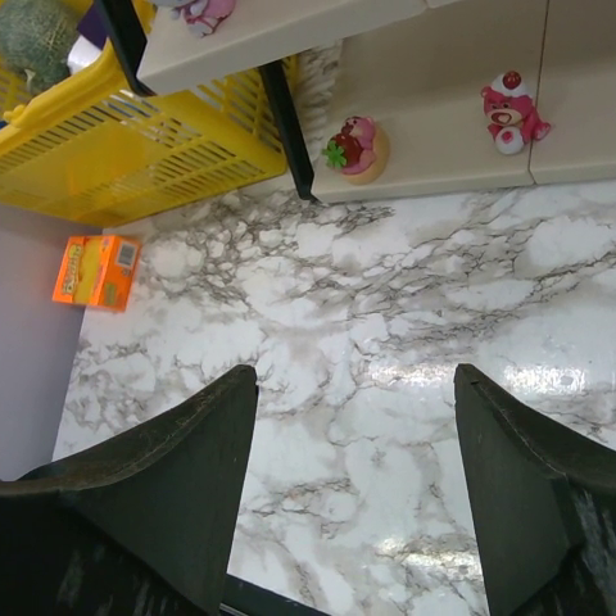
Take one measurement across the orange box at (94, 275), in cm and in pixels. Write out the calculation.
Actual span: about 10.1 cm
Edge pixels: (89, 305), (103, 236)
Span in the image = sqrt((103 - 89)^2 + (305 - 236)^2) = 70 px
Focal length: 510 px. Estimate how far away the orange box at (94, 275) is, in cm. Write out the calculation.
Depth = focal length * actual span / span in the image = 510 * 10.1 / 70 = 73.6 cm
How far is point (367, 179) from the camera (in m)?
0.489
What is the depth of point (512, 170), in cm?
41.8
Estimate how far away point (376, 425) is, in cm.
46.2
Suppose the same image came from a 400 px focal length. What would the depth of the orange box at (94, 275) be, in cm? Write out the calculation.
Depth = focal length * actual span / span in the image = 400 * 10.1 / 70 = 57.7 cm
